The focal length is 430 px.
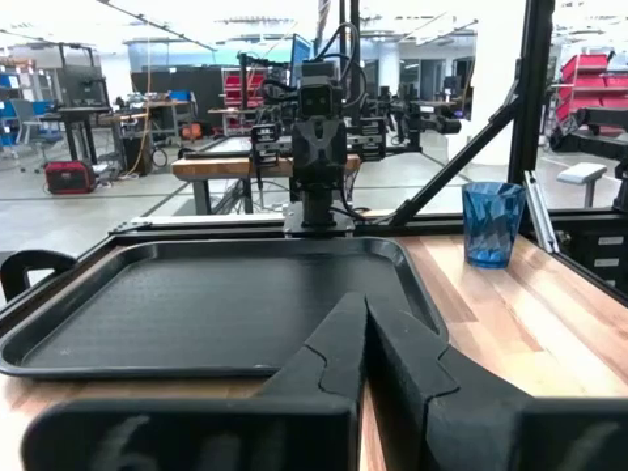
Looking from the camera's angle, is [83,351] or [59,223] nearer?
[83,351]

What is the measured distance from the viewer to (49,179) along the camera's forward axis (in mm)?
4646

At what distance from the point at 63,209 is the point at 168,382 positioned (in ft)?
14.33

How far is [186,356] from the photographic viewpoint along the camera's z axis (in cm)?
44.0

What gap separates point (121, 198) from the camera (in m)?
4.49

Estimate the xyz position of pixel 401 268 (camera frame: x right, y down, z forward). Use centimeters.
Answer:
(12.8, 4.9, 61.8)

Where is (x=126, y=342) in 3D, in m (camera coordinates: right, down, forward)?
(-0.207, 0.118, 0.472)

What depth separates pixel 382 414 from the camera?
0.274ft

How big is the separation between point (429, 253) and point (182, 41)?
5.10 metres

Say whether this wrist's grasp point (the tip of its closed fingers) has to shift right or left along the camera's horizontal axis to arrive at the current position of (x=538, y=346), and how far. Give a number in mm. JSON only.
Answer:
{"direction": "right", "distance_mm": 220}

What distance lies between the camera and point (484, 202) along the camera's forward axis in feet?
1.98

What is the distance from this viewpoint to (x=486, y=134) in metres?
0.72

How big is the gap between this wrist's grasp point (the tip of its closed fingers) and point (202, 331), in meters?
0.41

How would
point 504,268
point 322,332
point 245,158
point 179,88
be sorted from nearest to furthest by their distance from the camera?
point 322,332 < point 504,268 < point 245,158 < point 179,88

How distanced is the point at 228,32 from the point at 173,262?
15.934 ft

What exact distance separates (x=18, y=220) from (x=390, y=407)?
459.6cm

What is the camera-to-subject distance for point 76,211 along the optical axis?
4051mm

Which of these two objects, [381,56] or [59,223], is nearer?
[59,223]

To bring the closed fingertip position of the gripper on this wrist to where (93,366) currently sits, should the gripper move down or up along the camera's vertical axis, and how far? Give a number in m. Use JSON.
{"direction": "down", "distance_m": 0.105}

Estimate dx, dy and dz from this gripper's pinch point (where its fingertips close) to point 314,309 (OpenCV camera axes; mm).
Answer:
(-12, 72, 419)

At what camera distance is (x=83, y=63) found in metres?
5.01

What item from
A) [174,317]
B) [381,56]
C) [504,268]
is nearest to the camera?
[174,317]

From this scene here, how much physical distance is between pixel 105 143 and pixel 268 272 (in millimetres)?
5789

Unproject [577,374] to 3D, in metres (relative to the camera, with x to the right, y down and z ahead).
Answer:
(0.247, 0.130, 0.383)

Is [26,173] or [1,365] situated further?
[26,173]

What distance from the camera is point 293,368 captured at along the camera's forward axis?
0.07 metres

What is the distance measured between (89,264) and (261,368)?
41.8 cm
